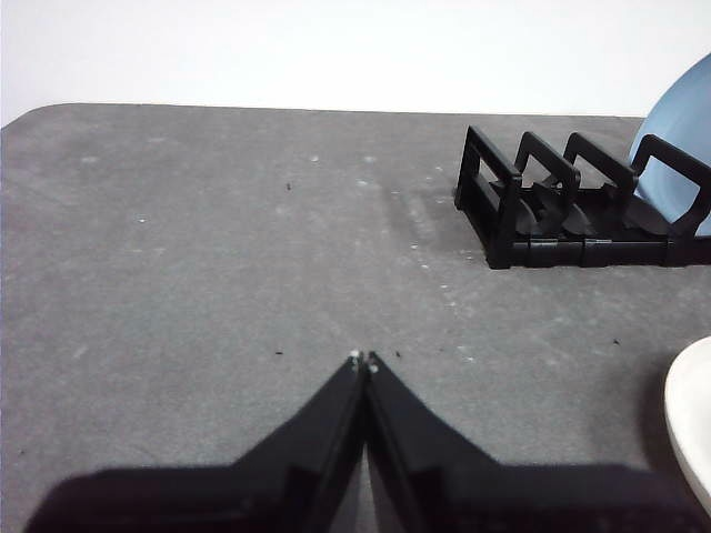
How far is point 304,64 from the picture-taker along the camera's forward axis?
0.709 m

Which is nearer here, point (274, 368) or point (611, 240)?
point (274, 368)

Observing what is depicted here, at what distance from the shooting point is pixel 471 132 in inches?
18.20

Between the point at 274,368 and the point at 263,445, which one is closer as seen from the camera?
the point at 263,445

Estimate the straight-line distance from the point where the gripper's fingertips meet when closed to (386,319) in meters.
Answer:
0.209

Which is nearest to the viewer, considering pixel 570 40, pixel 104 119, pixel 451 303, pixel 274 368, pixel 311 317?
pixel 274 368

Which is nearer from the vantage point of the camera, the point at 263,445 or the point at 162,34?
the point at 263,445

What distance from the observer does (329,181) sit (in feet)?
1.725

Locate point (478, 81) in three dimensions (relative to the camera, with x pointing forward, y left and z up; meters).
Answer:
(0.760, -0.172, 0.279)

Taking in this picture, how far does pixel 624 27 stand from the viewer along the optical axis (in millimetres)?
744

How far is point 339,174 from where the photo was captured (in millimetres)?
542

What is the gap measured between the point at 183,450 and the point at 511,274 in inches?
10.50

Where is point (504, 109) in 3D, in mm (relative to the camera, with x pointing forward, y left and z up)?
(791, -221, 247)

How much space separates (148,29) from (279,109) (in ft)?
0.629

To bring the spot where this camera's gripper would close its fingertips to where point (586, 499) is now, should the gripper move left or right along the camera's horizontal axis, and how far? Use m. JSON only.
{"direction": "right", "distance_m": 0.023}

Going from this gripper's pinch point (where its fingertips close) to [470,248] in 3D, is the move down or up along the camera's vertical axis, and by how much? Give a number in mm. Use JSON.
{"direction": "up", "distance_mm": 43}

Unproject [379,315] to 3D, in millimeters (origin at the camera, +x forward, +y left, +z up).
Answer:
(344, -11, -33)

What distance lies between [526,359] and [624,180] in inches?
6.70

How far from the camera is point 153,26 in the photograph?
2.162ft

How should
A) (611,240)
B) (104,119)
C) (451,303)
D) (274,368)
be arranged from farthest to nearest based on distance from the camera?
(104,119), (611,240), (451,303), (274,368)

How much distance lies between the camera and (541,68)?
763 mm

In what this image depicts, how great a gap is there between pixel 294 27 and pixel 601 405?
1.993 feet

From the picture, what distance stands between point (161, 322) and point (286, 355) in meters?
0.086

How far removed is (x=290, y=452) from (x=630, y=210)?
465 mm

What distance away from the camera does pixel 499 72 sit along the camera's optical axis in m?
0.757

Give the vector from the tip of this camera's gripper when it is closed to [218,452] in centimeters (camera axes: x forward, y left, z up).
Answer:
(11.4, 7.1, -6.4)

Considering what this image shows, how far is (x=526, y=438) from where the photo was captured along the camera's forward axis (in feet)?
0.872
